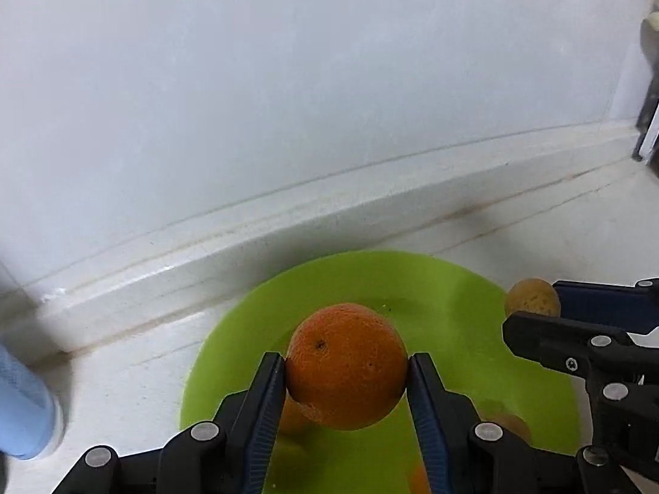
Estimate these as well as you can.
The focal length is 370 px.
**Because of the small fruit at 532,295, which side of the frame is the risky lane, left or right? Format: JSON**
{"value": "right"}

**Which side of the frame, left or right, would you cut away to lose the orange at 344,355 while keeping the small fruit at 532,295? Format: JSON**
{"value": "left"}

